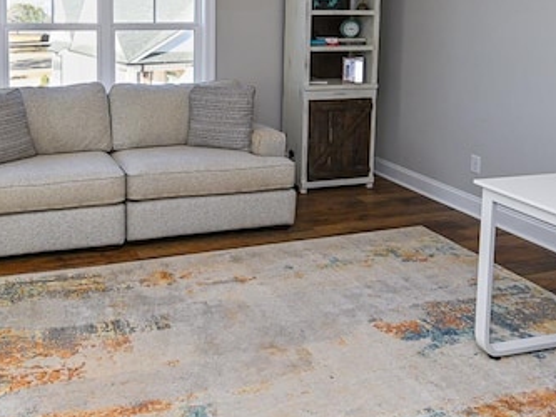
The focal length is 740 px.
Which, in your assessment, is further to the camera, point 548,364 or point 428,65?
point 428,65

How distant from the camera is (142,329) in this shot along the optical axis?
3.16 metres

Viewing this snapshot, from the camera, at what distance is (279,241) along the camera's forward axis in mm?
4431

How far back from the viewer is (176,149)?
475 cm

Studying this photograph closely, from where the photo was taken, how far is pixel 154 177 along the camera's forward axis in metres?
4.25

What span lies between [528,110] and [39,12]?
3.31 metres

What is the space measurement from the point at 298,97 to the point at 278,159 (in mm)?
987

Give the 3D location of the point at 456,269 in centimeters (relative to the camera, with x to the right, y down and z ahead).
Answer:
(94, 32, 394)

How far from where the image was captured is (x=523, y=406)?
2623 millimetres

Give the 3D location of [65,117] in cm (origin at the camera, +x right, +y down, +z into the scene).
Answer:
(-136, -58, 468)

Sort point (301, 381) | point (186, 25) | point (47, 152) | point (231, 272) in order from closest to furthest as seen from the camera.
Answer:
point (301, 381) → point (231, 272) → point (47, 152) → point (186, 25)

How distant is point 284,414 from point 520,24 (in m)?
3.03

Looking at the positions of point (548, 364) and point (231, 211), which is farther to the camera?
point (231, 211)

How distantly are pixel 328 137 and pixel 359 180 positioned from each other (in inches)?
18.2

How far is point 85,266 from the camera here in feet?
12.9

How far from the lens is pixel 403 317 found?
10.9 feet

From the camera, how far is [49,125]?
15.2 ft

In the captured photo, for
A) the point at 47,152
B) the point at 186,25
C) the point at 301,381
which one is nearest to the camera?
the point at 301,381

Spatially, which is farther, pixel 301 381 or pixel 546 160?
pixel 546 160

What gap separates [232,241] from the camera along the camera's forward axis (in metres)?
4.42

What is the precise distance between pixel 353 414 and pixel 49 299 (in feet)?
5.35

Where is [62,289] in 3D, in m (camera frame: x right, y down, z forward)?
(-1.04, 0.39, 3.58)

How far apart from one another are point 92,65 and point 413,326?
10.4ft
